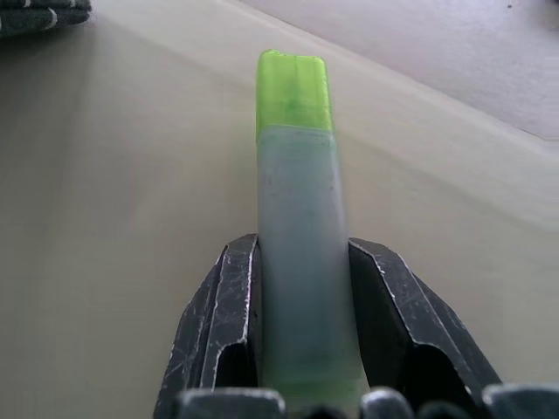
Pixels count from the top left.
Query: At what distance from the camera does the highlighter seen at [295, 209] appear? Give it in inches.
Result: 3.6 in
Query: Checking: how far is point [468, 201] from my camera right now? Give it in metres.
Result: 0.125 m
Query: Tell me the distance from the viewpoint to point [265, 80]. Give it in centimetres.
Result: 11.1 cm
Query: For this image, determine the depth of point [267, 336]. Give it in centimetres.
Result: 7.9 cm
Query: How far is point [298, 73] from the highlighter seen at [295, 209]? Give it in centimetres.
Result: 5.0 cm
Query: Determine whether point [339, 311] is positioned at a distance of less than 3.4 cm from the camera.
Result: no
